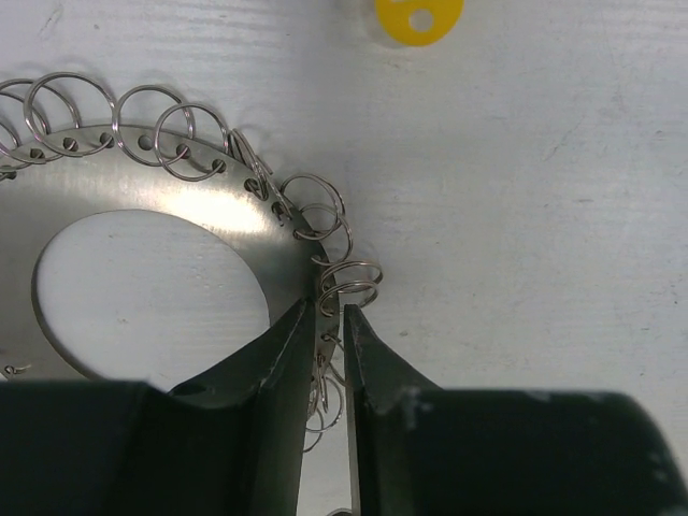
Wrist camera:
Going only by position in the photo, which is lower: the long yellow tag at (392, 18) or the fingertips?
The fingertips
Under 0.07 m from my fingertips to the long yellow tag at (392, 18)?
No
